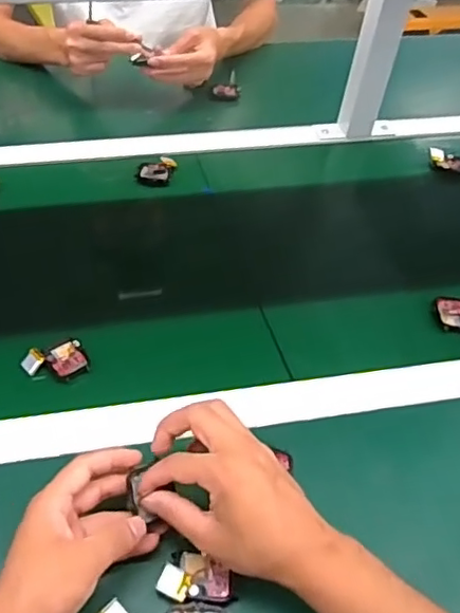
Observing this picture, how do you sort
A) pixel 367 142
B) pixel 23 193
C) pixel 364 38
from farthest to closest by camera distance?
pixel 367 142
pixel 364 38
pixel 23 193

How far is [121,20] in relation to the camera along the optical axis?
41.06 inches

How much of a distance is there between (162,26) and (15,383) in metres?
0.746

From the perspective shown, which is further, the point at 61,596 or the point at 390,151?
the point at 390,151

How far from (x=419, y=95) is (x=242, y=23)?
563 mm

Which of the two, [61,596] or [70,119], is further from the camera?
[70,119]

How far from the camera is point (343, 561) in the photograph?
414mm

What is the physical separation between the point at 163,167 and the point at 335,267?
0.858 feet

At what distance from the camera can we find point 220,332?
633 millimetres

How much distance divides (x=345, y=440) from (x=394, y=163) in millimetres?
473

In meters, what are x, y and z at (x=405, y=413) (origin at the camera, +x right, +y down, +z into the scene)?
(0.153, 0.092, 0.578)

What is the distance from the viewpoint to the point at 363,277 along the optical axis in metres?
0.807

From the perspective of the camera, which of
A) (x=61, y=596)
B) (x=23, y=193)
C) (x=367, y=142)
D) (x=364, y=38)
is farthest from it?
(x=367, y=142)

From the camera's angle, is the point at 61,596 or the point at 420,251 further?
the point at 420,251

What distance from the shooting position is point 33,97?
893 millimetres

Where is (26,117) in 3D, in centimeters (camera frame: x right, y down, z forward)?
(-30.0, -28.0, 85.8)

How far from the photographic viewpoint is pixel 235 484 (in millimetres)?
415

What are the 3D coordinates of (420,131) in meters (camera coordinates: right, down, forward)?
(0.264, -0.251, 0.883)

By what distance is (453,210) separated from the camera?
0.837 meters

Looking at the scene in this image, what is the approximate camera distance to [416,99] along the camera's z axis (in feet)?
4.485

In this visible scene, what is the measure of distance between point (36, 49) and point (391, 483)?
0.778 metres

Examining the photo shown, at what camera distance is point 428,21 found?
8.122ft

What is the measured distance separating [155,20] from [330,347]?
28.55 inches
